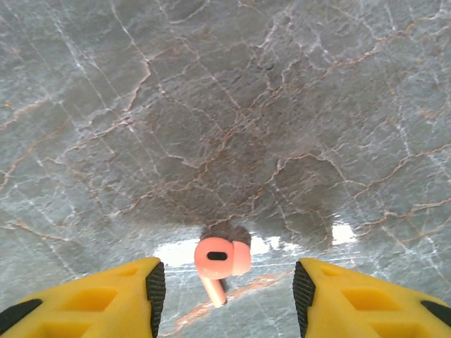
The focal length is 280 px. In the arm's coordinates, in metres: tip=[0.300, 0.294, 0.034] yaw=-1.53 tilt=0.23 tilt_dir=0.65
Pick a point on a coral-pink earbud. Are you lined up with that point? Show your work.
Coral-pink earbud: at (220, 264)
Going straight down, the gripper lands at: (232, 256)
Offset right in the picture ≈ -0.004 m
Offset up in the picture ≈ -0.003 m
Picture right, in the arm's axes = (cos(yaw), sin(yaw)) = (cos(-1.53), sin(-1.53)) = (0.041, -0.999)
Picture up, in the arm's axes = (-sin(yaw), cos(yaw)) = (0.999, 0.041)
Move = offset right × picture right + offset up × picture up = -0.004 × (0.041, -0.999) + (-0.003) × (0.999, 0.041) = (-0.003, 0.004) m
New position = tip + move = (0.300, 0.294) + (-0.003, 0.004) = (0.297, 0.298) m
Length of the move = √((-0.003)² + 0.004²) = 0.005 m
Lined up (within 0.02 m)? 0.005 < 0.02, so yes
